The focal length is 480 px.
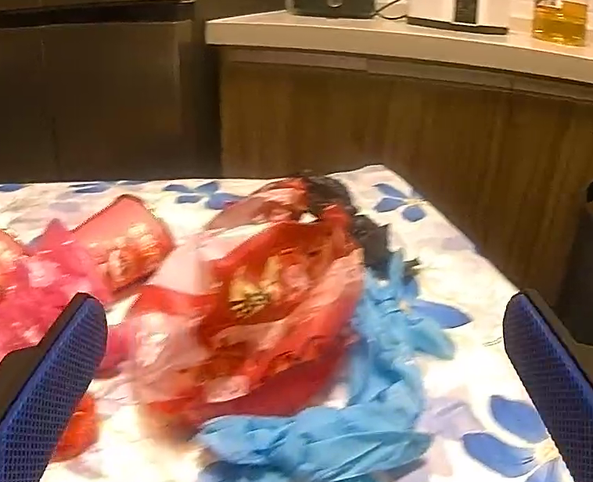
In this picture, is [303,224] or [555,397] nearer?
[555,397]

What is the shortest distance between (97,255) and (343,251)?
178 millimetres

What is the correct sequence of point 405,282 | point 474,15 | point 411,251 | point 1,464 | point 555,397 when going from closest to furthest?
point 1,464
point 555,397
point 405,282
point 411,251
point 474,15

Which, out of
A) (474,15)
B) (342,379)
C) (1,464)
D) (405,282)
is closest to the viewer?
(1,464)

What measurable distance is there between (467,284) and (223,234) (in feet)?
0.812

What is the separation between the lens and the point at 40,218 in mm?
451

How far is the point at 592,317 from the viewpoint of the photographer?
0.362 metres

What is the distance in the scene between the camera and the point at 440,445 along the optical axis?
0.256 metres

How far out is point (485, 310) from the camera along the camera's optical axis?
0.378 meters

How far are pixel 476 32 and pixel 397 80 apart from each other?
0.299 m

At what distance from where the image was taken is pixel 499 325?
0.357 meters

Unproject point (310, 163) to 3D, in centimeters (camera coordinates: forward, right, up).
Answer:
(103.5, 3.1, 16.6)

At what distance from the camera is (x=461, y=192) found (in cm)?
97.0

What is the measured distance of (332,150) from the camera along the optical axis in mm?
1007

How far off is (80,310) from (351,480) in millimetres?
181

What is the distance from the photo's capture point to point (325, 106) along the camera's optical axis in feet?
3.164

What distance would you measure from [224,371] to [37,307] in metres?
0.113

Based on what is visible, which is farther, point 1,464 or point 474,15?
point 474,15

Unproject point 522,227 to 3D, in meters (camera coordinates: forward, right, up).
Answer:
(0.970, 0.489, 0.017)

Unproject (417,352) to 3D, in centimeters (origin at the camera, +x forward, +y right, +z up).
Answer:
(32.4, 8.3, -7.9)

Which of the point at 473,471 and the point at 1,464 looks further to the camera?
the point at 473,471

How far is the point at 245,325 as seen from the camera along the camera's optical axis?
252 millimetres

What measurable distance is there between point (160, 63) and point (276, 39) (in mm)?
237
